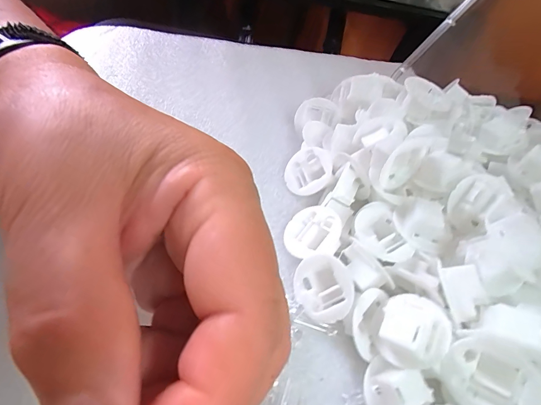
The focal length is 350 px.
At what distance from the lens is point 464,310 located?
0.557 feet

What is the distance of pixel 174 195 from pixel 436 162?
17.2 centimetres

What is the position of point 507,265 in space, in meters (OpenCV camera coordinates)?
(0.107, 0.028, 0.174)

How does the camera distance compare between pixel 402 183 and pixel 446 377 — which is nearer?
pixel 446 377

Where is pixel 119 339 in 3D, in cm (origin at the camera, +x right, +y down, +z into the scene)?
(-3.0, 2.7, 7.1)

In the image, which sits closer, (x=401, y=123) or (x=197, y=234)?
(x=197, y=234)

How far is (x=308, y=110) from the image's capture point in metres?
0.27

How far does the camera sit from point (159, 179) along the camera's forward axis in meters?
0.09

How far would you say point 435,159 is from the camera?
211mm

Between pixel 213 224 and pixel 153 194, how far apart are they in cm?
1.9

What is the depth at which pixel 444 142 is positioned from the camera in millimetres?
219

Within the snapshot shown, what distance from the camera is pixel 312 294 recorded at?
19.1 cm

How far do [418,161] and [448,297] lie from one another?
78mm

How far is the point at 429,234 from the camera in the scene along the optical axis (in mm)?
197

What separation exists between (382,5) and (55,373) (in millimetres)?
536

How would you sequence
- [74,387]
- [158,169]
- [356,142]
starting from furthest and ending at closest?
1. [356,142]
2. [158,169]
3. [74,387]

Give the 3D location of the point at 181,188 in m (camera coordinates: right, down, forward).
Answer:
(-0.023, -0.004, 0.088)

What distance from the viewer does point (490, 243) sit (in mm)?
178

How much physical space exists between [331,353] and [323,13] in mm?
450

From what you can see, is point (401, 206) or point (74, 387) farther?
point (401, 206)

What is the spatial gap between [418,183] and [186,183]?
16.6 centimetres

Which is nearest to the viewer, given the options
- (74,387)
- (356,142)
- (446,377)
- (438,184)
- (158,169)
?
(74,387)

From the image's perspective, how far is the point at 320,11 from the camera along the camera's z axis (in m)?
0.47
